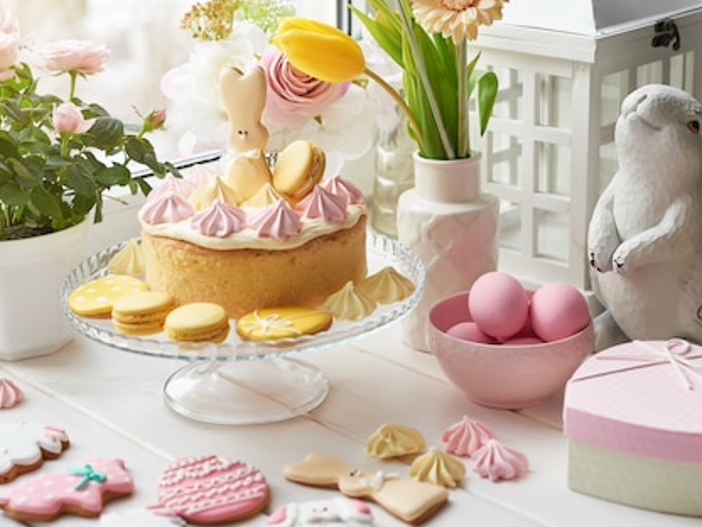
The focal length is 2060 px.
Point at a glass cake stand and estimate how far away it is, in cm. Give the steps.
Pixel: (248, 362)
Opposite edges: (80, 331), (417, 301)
Size in the image = sqrt((417 - 80)^2 + (331 - 301)^2) = 338 px
Actual size: about 26.1 cm
Distance from the camera = focal length * actual size / size in the image = 2060 * 26.1 / 338 = 159.1 cm
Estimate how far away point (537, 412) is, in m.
1.56
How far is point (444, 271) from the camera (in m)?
1.65
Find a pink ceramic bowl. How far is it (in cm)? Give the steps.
Pixel: (503, 362)
Opposite edges: (429, 343), (571, 375)
Size in the image = sqrt((571 - 429)^2 + (375 - 343)^2) = 146 px
Actual size: about 10.9 cm
Distance from the camera = focal length * actual size / size in the image = 2060 * 10.9 / 146 = 153.8 cm
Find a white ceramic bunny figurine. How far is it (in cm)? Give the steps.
Pixel: (665, 227)
Opposite edges: (665, 85), (665, 338)
Size in the image = 338 - 85 = 253 px
Actual size: about 19.5 cm
Distance from the camera = focal length * actual size / size in the image = 2060 * 19.5 / 253 = 158.8 cm
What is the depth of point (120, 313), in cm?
150.0
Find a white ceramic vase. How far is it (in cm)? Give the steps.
Pixel: (446, 233)
Opposite edges: (427, 350), (458, 159)
Size in the image = sqrt((458 - 427)^2 + (350 - 159)^2) = 193 px
Actual size: about 15.5 cm
Distance from the camera = focal length * actual size / size in the image = 2060 * 15.5 / 193 = 165.4 cm
